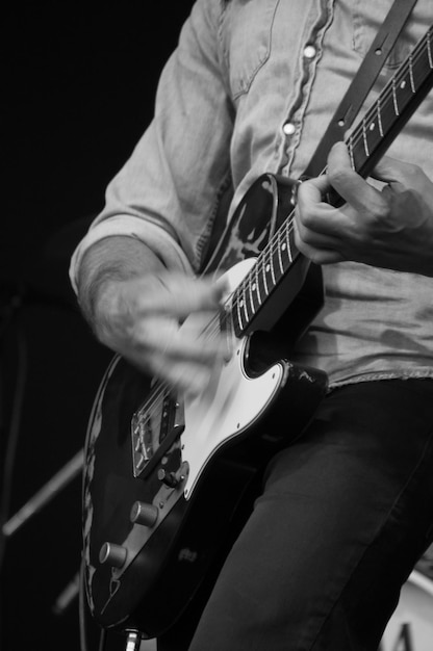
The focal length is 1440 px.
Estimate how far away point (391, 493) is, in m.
1.066
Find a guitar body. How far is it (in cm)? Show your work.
Location: (186, 459)
Endpoints: (105, 627), (274, 184)
Size in the image = sqrt((274 - 105)^2 + (627 - 184)^2) = 474 px
Actual size: about 38.6 cm
Distance = focal length * actual size / size in the image = 1440 * 38.6 / 474 = 117.3 cm
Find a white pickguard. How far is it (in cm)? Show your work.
Location: (225, 399)
Endpoints: (187, 497), (254, 260)
Size in the image = sqrt((254 - 187)^2 + (497 - 260)^2) = 246 px
Actual size: about 19.7 cm
Distance = focal length * actual size / size in the image = 1440 * 19.7 / 246 = 115.3 cm
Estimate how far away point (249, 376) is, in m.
1.131
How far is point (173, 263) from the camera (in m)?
1.389
